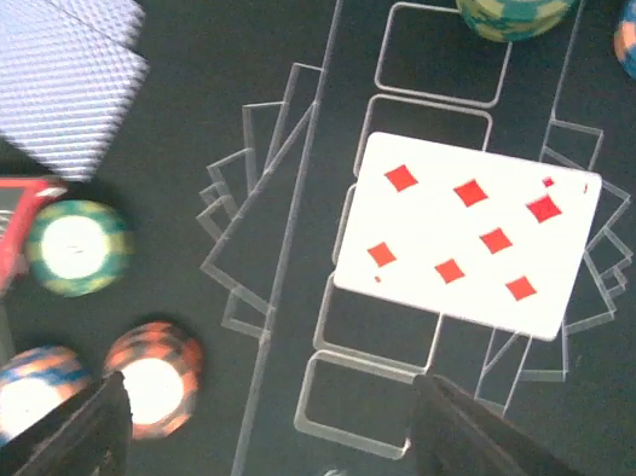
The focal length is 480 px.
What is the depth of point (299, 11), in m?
0.187
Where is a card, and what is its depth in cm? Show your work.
Location: (472, 234)
Opposite edges: (354, 203), (580, 259)
Size in pixels = √((580 - 354)² + (259 - 203)²) = 233 px
True size ≈ 8.5 cm
Depth = focal length · true size / size in pixels = 480 · 8.5 / 233 = 17.5 cm
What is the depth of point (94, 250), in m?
0.196
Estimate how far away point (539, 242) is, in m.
0.174
